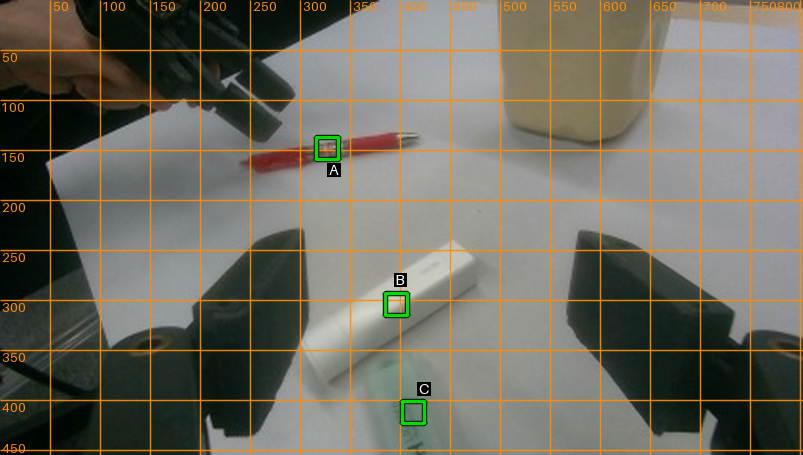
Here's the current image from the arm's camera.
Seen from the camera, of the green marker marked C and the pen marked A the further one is the pen.
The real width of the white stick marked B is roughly 24 millimetres.
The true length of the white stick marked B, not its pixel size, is 89 millimetres.
